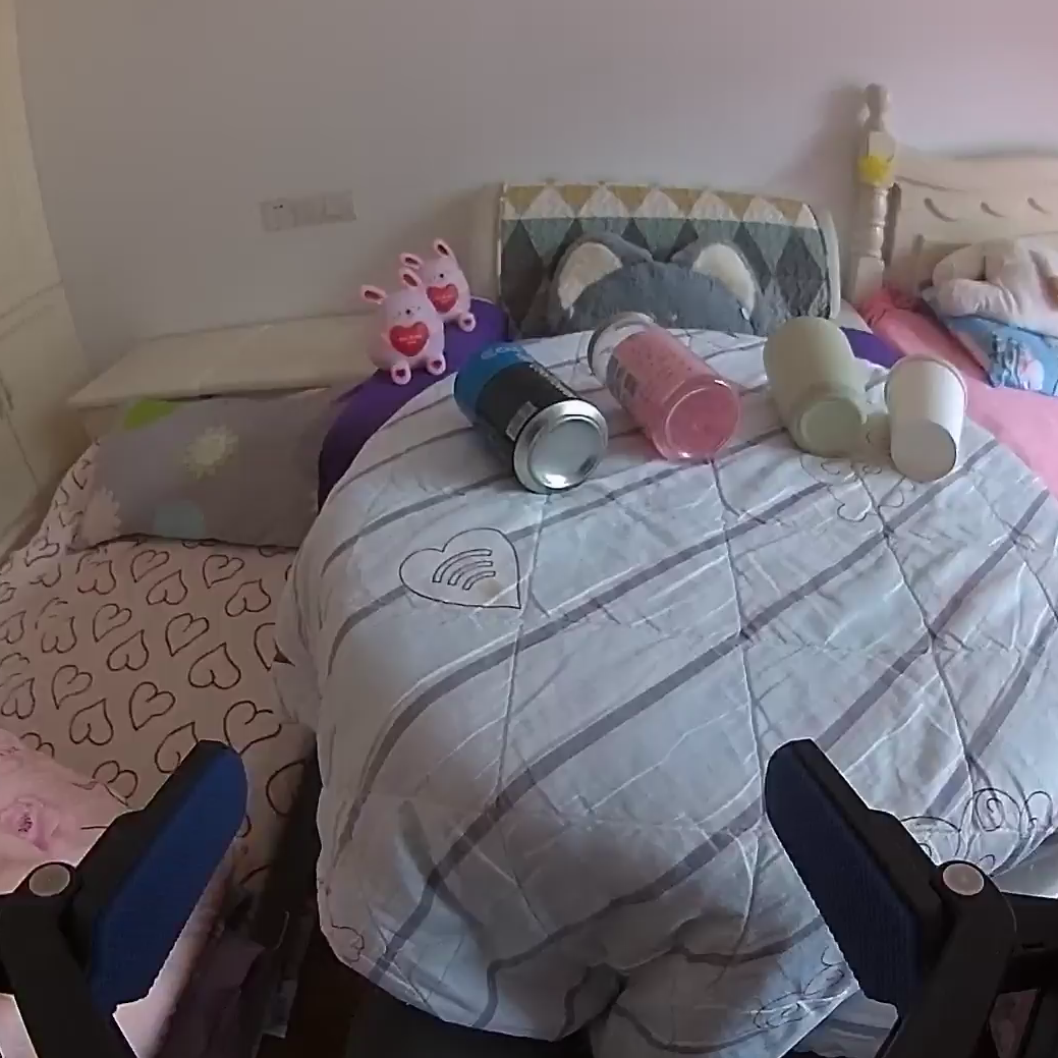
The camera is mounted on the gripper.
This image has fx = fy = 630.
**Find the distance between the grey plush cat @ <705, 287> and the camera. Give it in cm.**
101 cm

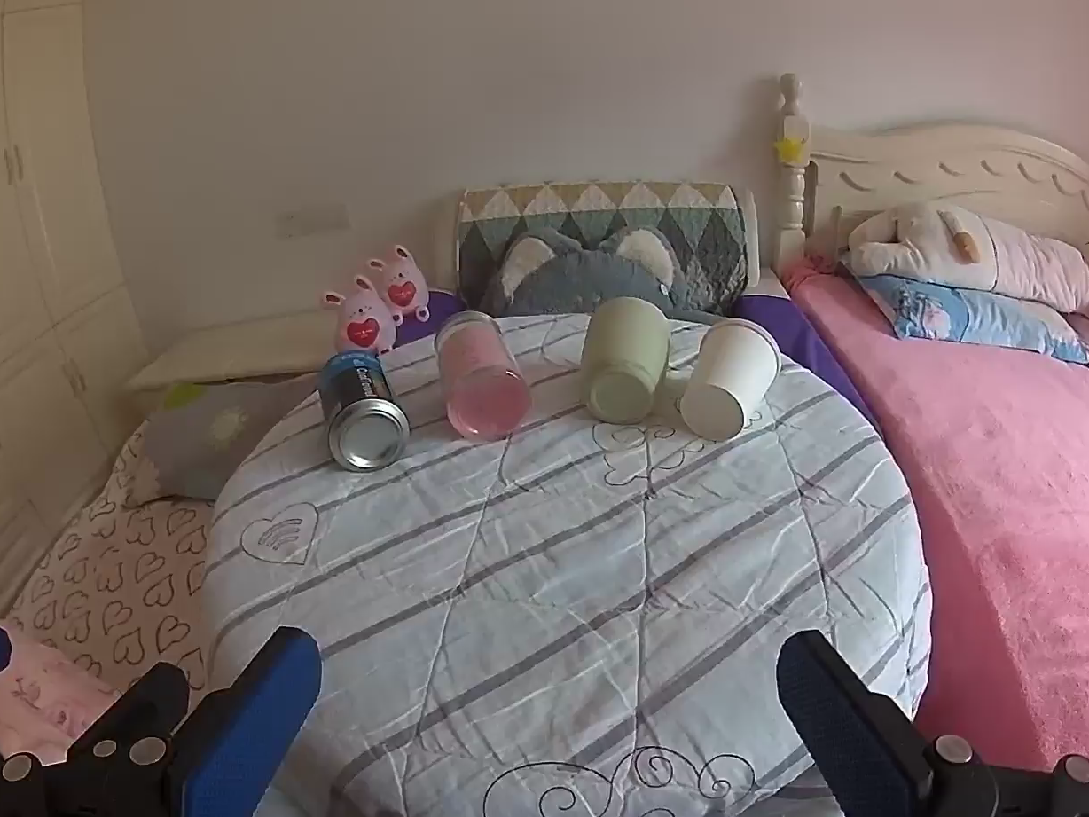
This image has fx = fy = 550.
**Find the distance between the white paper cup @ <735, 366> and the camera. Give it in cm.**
41 cm

